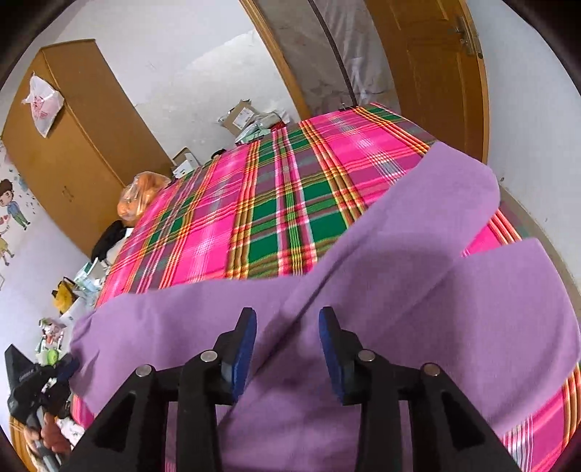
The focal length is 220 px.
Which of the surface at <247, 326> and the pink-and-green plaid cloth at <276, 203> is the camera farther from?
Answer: pink-and-green plaid cloth at <276, 203>
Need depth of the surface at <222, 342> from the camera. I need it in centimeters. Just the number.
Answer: 8.5
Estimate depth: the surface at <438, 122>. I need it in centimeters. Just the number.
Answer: 92.1
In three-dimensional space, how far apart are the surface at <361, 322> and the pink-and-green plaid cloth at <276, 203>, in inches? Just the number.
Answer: 8.4
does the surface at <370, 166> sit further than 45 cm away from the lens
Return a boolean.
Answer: False
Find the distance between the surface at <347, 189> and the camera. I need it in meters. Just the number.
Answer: 0.264
